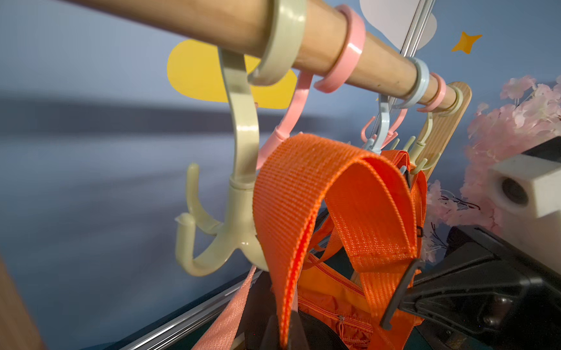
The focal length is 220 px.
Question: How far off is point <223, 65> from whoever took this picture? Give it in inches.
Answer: 3.7in

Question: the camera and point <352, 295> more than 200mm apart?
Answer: yes

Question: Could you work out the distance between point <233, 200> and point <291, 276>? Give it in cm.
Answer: 5.4cm

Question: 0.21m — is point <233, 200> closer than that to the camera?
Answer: yes

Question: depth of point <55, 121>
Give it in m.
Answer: 0.223m

